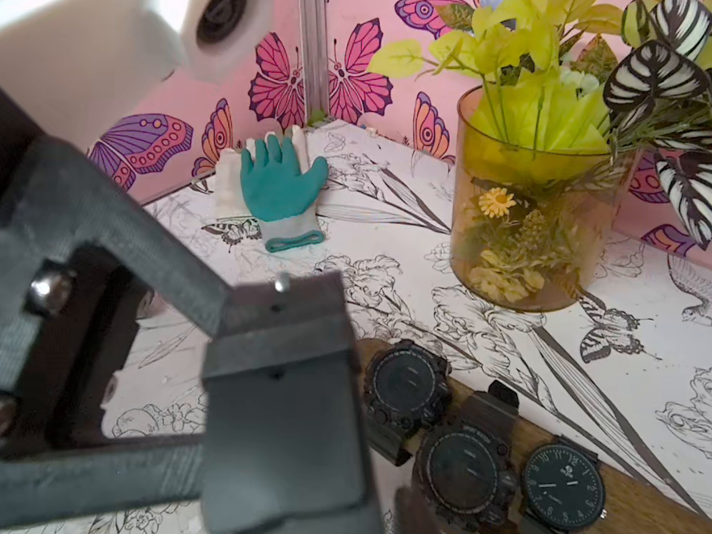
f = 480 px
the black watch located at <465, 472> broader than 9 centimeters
No.
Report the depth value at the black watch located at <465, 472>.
10 inches.
